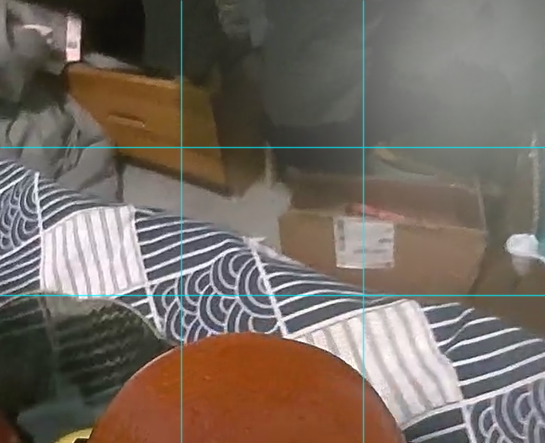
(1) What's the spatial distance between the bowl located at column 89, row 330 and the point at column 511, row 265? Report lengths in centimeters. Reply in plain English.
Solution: Straight line: 34.8 cm.
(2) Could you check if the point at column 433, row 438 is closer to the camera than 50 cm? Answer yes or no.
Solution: Yes.
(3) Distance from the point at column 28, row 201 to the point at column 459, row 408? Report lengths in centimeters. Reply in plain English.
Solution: 33.7 cm
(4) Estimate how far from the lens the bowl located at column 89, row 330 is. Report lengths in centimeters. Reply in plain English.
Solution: About 30.6 cm.
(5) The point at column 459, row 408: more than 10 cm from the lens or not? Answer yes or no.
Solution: Yes.
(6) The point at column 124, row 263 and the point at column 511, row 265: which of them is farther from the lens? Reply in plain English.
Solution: Looks like the point at column 511, row 265.
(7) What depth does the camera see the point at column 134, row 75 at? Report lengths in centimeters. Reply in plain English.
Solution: I'd estimate 82.1 cm.
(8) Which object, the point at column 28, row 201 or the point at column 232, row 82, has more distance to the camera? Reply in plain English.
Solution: Farther: the point at column 232, row 82
